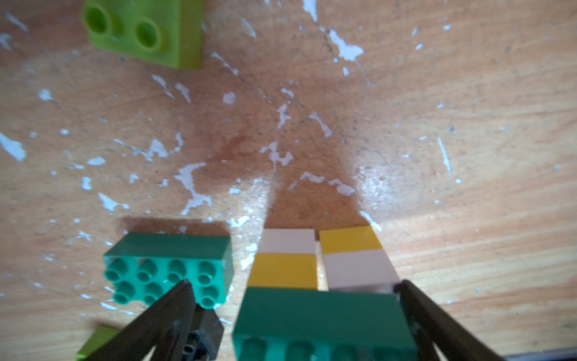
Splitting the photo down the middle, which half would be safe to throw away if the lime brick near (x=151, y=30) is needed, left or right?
right

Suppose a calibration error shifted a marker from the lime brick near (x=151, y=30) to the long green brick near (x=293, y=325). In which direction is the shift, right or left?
right

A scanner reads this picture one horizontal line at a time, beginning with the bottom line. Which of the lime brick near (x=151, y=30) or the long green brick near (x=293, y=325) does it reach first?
the long green brick

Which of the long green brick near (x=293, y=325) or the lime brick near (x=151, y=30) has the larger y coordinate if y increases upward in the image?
the lime brick

